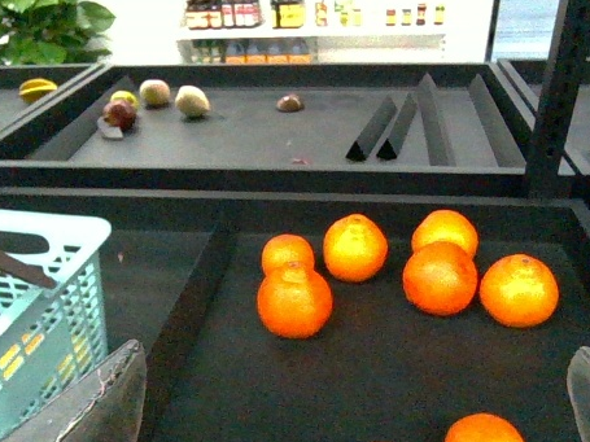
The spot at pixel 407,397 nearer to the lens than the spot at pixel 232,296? yes
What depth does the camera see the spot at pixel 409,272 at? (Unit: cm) About 69.0 cm.
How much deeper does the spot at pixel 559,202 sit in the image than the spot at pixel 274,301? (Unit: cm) The spot at pixel 559,202 is 14.9 cm farther back.
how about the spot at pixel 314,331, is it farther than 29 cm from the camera yes
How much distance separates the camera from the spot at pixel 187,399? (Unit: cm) I'd estimate 59.9 cm.
